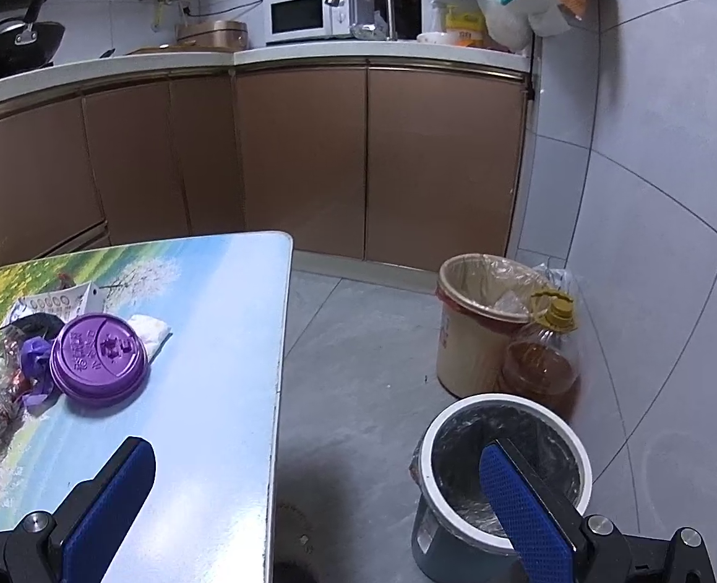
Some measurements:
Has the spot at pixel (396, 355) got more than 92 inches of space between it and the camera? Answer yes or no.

No

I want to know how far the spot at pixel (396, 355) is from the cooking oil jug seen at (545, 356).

17.2 inches

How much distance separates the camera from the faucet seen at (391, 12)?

45.8 inches

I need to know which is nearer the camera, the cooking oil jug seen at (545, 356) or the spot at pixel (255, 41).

The cooking oil jug seen at (545, 356)

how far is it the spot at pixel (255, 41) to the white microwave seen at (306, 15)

11.0 inches

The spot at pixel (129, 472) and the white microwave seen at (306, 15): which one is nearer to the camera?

The spot at pixel (129, 472)

